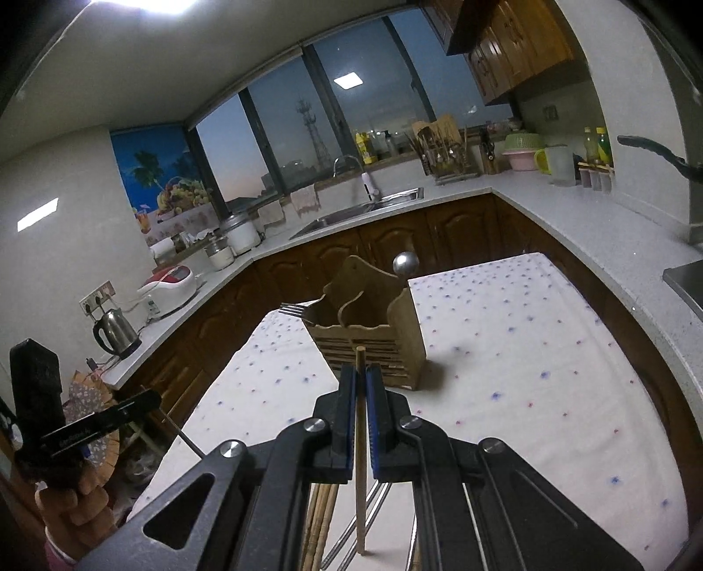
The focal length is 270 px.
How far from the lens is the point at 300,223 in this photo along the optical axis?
6.531 feet

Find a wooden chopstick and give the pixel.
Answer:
(361, 466)

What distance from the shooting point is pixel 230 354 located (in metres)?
1.307

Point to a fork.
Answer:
(292, 310)

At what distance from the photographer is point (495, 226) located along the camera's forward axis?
3.851 feet

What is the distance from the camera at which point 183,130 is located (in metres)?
1.781

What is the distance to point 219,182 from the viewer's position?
2.112 metres

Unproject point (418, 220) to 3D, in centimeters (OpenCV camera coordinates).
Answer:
(29.7, -39.6, 126.5)

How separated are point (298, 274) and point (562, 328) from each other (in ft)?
4.700

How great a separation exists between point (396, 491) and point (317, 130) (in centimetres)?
217.6

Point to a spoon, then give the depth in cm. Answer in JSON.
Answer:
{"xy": [404, 263], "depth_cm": 34.7}

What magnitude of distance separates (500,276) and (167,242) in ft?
6.456

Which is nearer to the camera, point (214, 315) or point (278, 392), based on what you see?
point (278, 392)

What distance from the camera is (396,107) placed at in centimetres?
155.6

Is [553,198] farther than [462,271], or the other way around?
[553,198]

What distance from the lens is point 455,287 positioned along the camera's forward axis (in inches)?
22.03

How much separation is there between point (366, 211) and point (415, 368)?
1368 mm

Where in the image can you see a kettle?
(116, 333)

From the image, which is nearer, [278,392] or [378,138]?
[278,392]

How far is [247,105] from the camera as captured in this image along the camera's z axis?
171.2 centimetres

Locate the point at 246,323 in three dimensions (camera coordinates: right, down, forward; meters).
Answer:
(-0.636, 0.126, 1.465)

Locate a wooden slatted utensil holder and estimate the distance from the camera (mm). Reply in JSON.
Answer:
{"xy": [371, 330], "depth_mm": 334}
